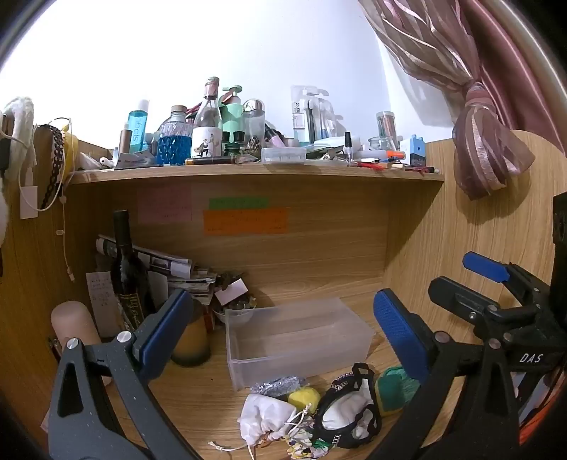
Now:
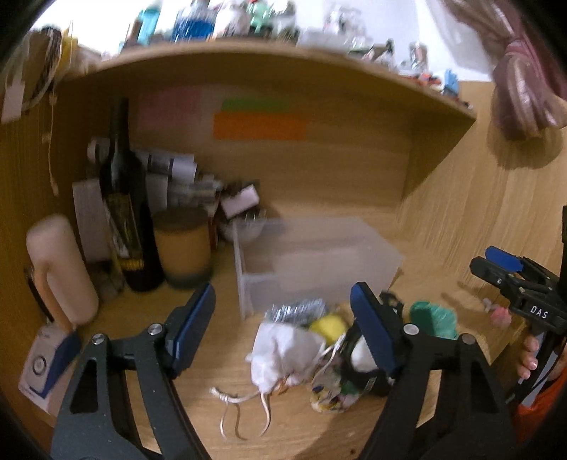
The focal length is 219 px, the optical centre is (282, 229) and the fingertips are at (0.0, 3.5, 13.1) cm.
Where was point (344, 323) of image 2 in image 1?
[317, 393]
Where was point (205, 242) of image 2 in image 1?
[202, 328]
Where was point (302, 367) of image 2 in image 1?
[277, 427]
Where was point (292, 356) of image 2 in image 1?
[269, 419]
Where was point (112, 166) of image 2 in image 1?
[121, 268]
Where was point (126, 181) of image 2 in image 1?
[133, 280]
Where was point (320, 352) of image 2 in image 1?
[292, 417]
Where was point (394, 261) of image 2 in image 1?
[368, 336]
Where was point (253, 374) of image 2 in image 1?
[242, 432]
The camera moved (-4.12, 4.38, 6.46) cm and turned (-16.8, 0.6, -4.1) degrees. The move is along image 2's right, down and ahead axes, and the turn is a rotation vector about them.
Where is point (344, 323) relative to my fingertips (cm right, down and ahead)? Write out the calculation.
Match in image 1: (317, 393)
Lens distortion: large, but it mostly cancels out here
Corrected for the turn = (317, 393) rotated by (16.8, -0.6, 4.1) degrees = (302, 310)
Disparity in x = 302 - 344 = -42 px
Pixels from centre = 302 - 282 = 20 px
Depth = (focal length · move right - pixels from centre · move ahead) / disparity = (219 · (-4.12) - 20 · 6.46) / (-42) = (-902.28 - 129.2) / (-42) = -1031.48 / (-42) = 24.6 cm
Right of the camera ≈ 7.7 cm
Down from the camera ≈ 11.6 cm
Offset = (right, down, depth) - fingertips = (7.7, 11.6, 24.6) - (0.0, 3.5, 13.1) = (7.7, 8.1, 11.5) cm
Is that point where the fingertips would close? no
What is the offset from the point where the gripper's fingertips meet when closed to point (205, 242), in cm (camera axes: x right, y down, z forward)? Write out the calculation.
Match in image 1: (202, 328)
Lens distortion: too large to triangulate
Depth by eye ≈ 30.2 cm
Right of the camera ≈ -11.1 cm
Down from the camera ≈ 1.8 cm
Offset = (right, down, depth) - fingertips = (-11.1, 1.8, 30.2) - (0.0, 3.5, 13.1) = (-11.1, -1.7, 17.1) cm
Is that point where the fingertips would close? no
